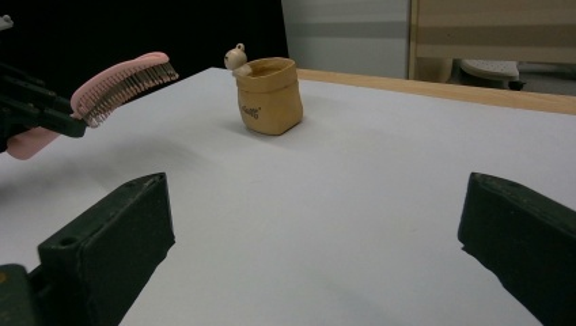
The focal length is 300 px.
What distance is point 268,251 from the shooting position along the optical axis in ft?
0.72

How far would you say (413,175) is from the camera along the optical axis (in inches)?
10.35

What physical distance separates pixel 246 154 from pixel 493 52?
132.3 centimetres

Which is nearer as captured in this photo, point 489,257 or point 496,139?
point 489,257

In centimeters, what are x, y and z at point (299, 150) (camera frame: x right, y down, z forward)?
(1.4, -1.4, 33.3)

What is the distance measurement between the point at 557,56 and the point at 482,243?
1.45 metres

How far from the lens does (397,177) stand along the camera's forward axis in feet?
0.87

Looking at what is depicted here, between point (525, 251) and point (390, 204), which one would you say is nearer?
point (525, 251)

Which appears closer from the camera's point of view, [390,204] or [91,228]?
[91,228]

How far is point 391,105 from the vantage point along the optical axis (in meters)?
0.38

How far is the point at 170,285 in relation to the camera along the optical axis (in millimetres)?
211

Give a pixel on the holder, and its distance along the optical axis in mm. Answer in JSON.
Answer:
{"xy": [269, 95], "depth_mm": 339}

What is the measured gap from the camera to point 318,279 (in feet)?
0.64

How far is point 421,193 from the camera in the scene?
0.24 m

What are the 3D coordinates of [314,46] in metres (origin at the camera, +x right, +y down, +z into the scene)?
(0.156, -0.667, 1.698)

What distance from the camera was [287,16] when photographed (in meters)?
1.71

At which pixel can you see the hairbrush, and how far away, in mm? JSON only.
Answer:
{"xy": [116, 82], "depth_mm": 309}

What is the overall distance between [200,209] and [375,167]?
0.17 metres

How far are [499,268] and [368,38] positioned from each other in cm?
157.7
